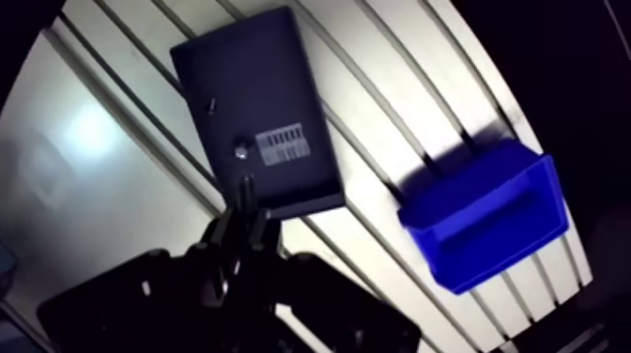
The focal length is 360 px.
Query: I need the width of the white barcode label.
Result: Somewhere near 0.035 m.
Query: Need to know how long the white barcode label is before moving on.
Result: My estimate is 0.050 m.
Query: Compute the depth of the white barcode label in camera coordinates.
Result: Close to 0.375 m.
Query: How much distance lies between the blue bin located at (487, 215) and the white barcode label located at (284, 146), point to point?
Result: roughly 0.257 m
